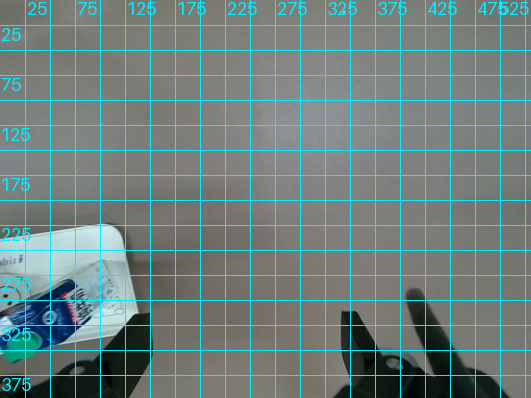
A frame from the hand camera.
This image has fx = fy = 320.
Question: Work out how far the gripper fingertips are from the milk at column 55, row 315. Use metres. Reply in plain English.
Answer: 0.40 metres from the fingertips.

